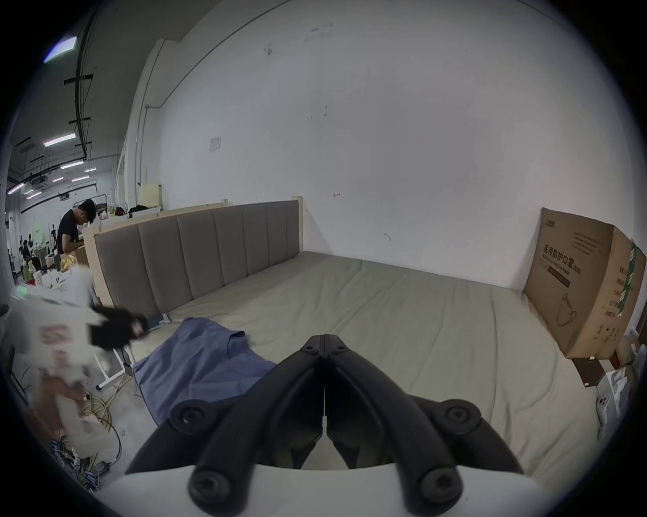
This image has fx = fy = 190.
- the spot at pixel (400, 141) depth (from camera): 86.9 centimeters.
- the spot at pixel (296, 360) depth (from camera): 8.1 centimeters.
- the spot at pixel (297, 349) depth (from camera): 47.3 centimeters.
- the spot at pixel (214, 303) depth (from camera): 66.4 centimeters.
